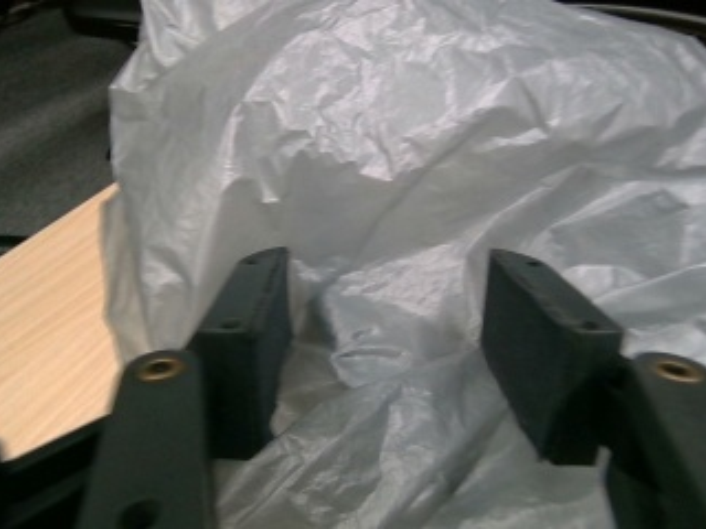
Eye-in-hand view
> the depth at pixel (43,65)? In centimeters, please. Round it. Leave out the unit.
174
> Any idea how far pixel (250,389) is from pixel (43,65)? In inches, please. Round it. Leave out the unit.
84
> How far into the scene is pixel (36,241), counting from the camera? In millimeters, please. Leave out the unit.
456
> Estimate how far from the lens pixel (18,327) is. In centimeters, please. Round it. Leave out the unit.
40
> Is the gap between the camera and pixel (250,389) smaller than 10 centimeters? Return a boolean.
true
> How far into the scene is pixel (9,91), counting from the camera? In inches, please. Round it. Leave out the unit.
64
